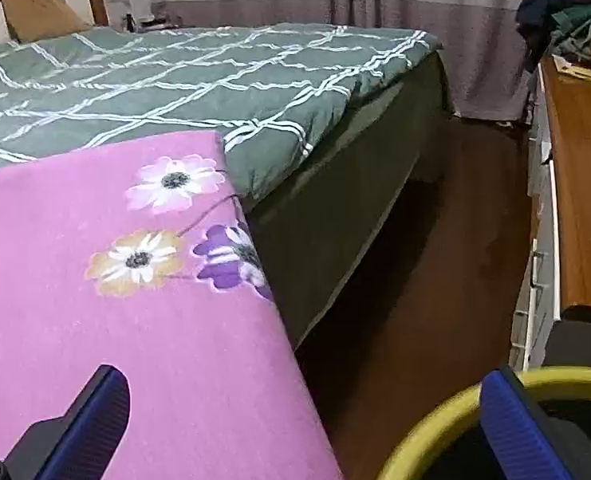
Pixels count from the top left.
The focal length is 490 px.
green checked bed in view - Yes.
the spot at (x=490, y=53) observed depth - 2.46 m.
